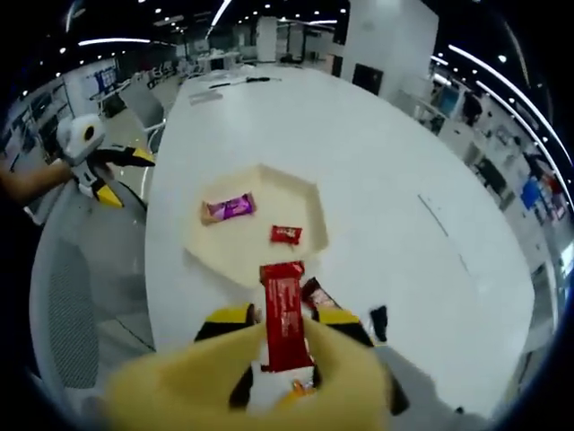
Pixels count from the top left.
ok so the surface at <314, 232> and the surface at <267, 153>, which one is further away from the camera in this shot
Looks like the surface at <267, 153>.
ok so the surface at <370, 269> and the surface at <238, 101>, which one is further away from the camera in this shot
Looks like the surface at <238, 101>.
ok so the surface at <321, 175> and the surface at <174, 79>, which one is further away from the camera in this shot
Looks like the surface at <174, 79>.
